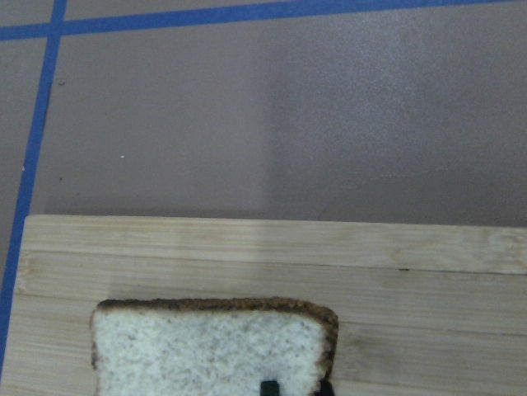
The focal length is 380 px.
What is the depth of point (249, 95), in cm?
21.1
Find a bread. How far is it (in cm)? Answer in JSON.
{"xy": [158, 346], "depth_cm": 16.3}
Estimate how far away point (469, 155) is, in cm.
18.0
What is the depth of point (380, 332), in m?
0.159
